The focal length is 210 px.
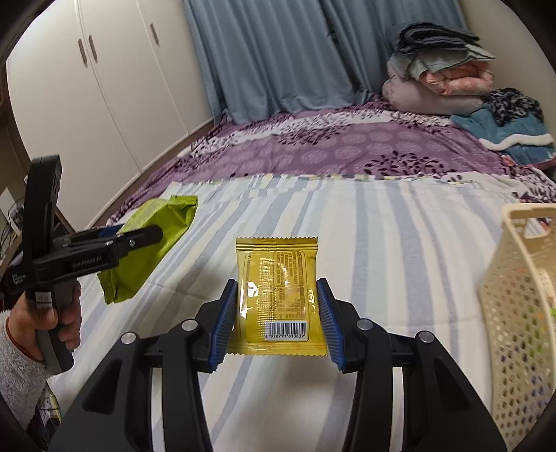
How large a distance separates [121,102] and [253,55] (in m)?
0.832

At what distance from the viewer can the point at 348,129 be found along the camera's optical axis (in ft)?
2.652

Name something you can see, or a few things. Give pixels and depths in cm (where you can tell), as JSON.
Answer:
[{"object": "basket", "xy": [514, 295]}, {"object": "yellow pack", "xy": [278, 295], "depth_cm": 10.9}, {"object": "green pack", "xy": [139, 267], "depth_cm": 17.6}]

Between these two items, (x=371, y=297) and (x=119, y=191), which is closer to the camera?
(x=371, y=297)

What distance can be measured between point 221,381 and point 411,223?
324 mm

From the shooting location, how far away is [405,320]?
17.3 centimetres

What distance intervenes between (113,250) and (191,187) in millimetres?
684

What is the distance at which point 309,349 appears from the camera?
0.300 feet

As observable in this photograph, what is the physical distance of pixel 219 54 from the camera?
1.010m

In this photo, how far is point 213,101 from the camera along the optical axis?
1.221 metres

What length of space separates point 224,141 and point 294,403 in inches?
47.49

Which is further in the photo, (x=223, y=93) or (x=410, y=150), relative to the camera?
(x=223, y=93)

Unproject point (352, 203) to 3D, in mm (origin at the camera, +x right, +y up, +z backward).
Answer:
(132, 45, -357)

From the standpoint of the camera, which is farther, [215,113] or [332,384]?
[215,113]

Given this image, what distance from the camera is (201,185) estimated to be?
29.40 inches

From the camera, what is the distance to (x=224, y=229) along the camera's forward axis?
0.392 meters

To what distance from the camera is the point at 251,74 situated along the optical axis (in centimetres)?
108.4

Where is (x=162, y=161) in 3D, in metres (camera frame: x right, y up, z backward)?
(-0.620, 0.367, -0.998)
